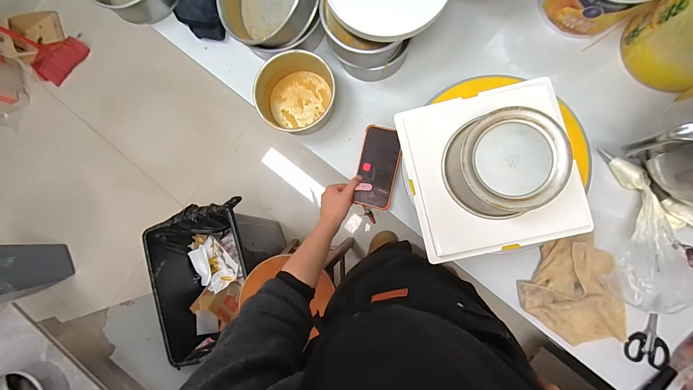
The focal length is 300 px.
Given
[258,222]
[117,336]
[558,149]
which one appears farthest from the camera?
[258,222]

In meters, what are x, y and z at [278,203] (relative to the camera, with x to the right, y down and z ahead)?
(-0.339, 0.041, 1.504)

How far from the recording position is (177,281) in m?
1.049

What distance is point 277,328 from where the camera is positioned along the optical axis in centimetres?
37.6

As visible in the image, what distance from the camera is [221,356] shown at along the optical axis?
302 millimetres

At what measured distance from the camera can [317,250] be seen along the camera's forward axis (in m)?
0.508

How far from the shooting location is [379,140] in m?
0.617

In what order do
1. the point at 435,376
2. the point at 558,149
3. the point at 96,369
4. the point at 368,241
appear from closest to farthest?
1. the point at 435,376
2. the point at 558,149
3. the point at 96,369
4. the point at 368,241

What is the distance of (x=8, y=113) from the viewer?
1.786 m

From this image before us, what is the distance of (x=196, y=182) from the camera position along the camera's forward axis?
155.1 cm

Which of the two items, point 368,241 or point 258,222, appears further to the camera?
point 368,241

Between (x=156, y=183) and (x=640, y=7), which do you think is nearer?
(x=640, y=7)

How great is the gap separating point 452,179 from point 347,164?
238mm

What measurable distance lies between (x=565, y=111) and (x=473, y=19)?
0.936ft

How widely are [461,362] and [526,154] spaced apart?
0.292 m

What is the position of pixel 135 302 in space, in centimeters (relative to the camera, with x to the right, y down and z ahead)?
(-74.5, 38.2, 105.9)

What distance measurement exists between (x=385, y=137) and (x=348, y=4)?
0.804 feet

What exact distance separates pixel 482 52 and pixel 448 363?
24.34 inches

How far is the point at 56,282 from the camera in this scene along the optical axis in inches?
59.31

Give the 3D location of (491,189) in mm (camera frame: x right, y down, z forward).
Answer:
(198, -7, 408)

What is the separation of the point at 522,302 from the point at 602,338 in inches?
6.52

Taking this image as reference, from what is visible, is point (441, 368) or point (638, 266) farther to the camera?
point (638, 266)

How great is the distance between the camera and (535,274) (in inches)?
22.76
